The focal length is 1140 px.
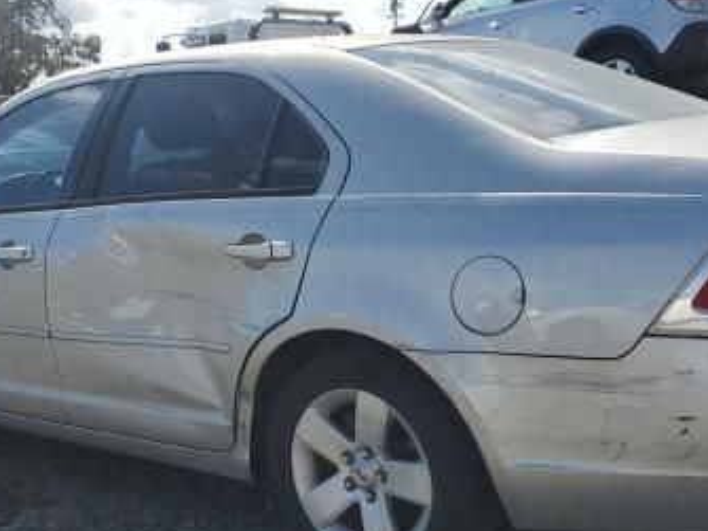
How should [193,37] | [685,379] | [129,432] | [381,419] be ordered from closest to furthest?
[685,379]
[381,419]
[129,432]
[193,37]

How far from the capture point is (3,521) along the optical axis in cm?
407

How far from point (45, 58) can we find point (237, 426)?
64788 millimetres

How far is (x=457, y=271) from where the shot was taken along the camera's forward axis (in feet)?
9.72

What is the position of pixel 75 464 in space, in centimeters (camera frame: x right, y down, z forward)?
(-117, 83, 467)

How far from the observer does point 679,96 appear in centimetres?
410

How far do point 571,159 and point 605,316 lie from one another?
454mm

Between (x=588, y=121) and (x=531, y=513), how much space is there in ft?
3.88

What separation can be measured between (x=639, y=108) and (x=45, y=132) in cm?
216

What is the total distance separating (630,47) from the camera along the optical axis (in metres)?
11.1

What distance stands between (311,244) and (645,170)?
950mm

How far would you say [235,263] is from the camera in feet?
11.3

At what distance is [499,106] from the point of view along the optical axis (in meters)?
3.39

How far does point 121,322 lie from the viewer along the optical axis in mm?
3747

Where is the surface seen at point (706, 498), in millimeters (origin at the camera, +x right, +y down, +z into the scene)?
(854, 563, 2752)

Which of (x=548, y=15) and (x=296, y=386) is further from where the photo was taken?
(x=548, y=15)

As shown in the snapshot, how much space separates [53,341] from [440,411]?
5.30ft

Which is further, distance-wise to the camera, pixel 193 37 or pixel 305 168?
pixel 193 37

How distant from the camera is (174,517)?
13.2ft

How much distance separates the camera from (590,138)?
10.4 ft

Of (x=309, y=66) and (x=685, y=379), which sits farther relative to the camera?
(x=309, y=66)

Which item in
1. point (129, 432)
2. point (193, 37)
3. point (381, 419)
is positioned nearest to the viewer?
point (381, 419)

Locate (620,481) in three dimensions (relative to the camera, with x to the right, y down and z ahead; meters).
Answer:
(0.66, 0.53, 2.81)
